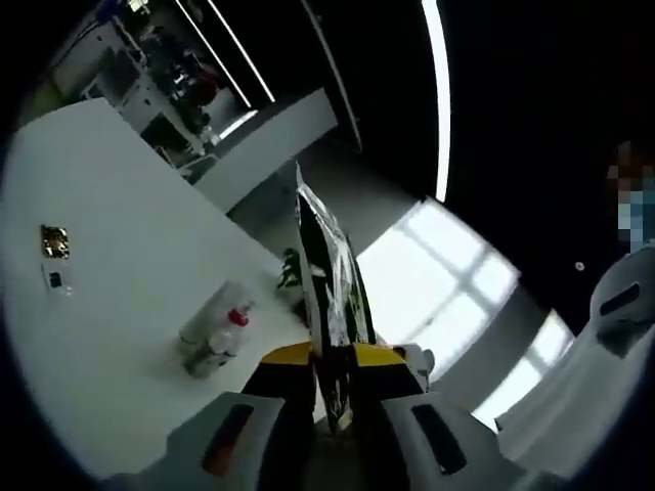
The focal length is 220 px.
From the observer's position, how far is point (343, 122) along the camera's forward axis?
3.28 meters

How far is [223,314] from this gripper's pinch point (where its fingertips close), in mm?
263

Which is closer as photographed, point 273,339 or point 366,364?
point 366,364

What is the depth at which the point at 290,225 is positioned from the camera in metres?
3.32

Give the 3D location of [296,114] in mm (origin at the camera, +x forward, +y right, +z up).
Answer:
(2621, -502, 1846)

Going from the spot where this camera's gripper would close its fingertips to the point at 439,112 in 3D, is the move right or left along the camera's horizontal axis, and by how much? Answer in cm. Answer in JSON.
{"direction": "right", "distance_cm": 92.4}

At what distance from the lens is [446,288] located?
227.8 cm

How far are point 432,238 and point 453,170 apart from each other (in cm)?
94.5

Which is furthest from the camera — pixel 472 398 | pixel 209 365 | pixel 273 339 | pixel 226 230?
pixel 472 398

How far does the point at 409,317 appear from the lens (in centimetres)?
229.1

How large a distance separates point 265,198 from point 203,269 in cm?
336.8

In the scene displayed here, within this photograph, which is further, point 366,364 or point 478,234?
point 478,234

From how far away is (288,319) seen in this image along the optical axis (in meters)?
0.92

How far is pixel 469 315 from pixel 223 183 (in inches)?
141.24

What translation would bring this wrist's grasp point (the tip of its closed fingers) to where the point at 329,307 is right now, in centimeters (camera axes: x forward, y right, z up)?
(-2.4, 0.1, 2.1)

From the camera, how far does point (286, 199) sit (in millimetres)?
3566

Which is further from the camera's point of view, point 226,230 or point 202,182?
point 202,182

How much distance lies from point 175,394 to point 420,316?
2.47 metres

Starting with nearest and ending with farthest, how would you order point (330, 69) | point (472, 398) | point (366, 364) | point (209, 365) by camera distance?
1. point (366, 364)
2. point (209, 365)
3. point (472, 398)
4. point (330, 69)

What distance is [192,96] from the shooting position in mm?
2682

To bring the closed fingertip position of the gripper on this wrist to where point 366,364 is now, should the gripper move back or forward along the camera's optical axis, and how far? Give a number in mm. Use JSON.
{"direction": "back", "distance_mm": 38}

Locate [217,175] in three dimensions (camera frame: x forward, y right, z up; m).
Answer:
(2.551, -1.558, 0.953)

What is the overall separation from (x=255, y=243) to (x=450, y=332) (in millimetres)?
2211

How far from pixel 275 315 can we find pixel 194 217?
532 mm

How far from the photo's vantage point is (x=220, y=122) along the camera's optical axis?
14.902 feet

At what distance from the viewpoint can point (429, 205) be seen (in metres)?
2.80

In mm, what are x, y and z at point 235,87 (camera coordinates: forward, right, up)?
(4192, -2544, 4183)
